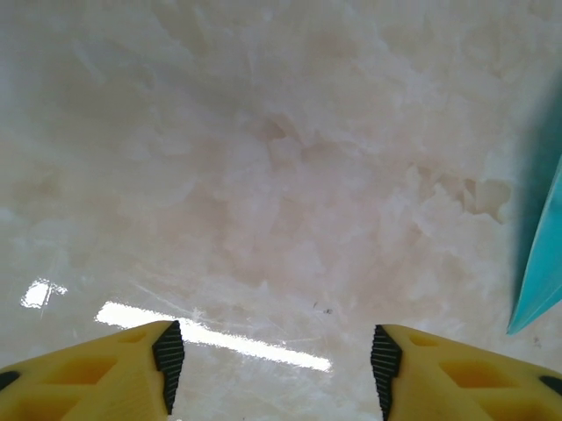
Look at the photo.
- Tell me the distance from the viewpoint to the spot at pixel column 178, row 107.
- 6.5 inches.
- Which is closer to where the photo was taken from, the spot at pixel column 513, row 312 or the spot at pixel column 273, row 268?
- The spot at pixel column 273, row 268.
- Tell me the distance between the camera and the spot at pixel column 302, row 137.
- 7.3 inches.
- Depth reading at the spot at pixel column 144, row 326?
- 3.4 inches.
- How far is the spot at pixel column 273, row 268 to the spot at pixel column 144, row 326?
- 4.4 inches.
